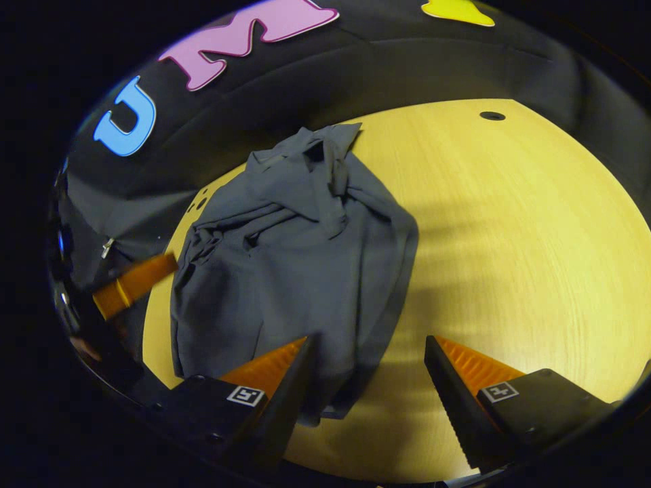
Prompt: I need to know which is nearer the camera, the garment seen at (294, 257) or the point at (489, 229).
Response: point at (489, 229)

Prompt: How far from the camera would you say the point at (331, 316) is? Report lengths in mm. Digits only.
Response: 185

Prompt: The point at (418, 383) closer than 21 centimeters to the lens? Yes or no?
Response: yes

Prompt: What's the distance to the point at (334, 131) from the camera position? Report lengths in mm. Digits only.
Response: 426

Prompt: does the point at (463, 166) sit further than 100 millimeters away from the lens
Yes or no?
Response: yes

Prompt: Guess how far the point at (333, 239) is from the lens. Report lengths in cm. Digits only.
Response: 25.1

